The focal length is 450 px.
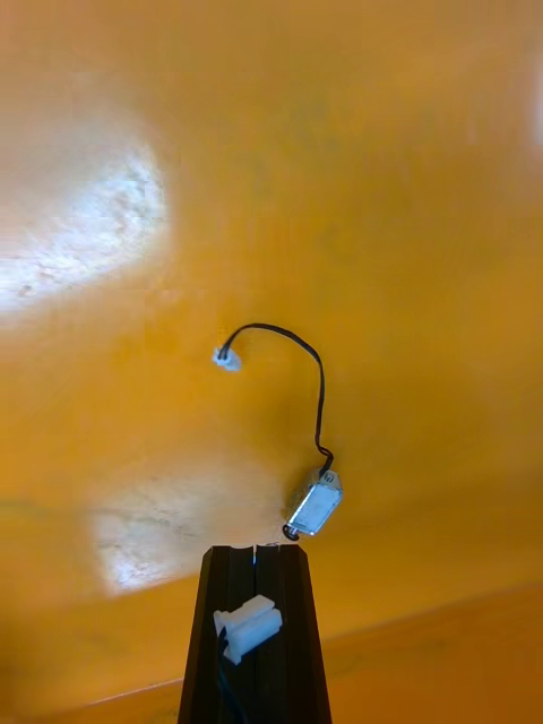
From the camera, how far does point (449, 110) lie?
0.126 metres

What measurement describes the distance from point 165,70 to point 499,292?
0.392ft

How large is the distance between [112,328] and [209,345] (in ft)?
0.101

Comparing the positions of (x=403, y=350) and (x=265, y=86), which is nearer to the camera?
(x=265, y=86)

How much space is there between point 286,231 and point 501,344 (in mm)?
81

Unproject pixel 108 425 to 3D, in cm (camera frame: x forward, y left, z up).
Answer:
(14.8, 5.1, -2.5)

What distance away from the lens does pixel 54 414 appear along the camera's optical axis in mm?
146

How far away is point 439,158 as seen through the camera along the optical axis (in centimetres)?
12.9

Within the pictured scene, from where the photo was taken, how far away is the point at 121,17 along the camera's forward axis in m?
0.116

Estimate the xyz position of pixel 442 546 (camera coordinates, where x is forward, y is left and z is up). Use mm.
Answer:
(170, -70, -75)

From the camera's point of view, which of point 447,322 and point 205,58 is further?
point 447,322

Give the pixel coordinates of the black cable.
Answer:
(322, 385)

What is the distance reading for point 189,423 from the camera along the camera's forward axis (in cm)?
15.0

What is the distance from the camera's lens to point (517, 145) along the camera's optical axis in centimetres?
12.9

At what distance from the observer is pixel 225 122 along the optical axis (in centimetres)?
12.4

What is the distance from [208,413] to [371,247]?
0.075 meters

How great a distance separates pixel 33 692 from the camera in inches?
7.19

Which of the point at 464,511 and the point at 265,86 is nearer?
the point at 265,86
